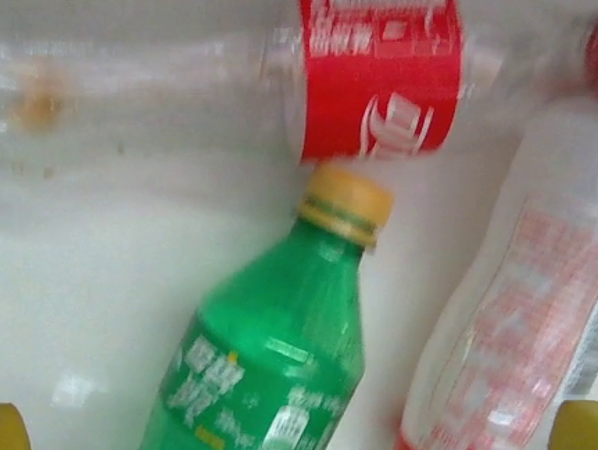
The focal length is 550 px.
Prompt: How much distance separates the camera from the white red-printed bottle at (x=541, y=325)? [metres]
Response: 0.174 m

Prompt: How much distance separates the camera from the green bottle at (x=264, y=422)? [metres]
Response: 0.162 m

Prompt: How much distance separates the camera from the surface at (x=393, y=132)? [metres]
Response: 0.168 m

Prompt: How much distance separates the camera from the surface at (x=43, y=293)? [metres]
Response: 0.209 m

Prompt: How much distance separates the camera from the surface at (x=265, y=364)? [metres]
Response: 0.162 m

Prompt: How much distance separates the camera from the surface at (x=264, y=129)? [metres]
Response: 0.166 m

